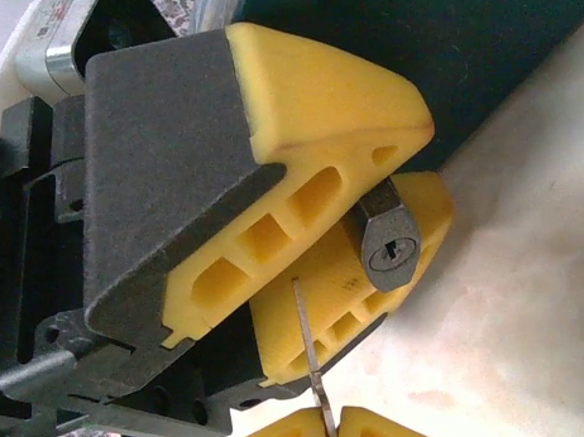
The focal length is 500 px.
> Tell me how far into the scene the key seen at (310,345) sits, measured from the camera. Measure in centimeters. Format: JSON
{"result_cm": 10.0}
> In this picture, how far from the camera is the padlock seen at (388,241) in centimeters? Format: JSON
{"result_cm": 10.6}
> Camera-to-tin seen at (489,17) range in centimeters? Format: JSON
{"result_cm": 11.2}
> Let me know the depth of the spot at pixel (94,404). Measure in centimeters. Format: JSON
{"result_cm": 9.6}
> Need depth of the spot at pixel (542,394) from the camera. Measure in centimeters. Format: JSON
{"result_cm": 10.5}
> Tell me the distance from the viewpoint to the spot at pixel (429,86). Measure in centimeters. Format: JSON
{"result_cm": 12.8}
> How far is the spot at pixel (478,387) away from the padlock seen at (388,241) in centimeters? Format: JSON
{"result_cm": 5.1}
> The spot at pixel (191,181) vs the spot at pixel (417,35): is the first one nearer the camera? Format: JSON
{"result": true}
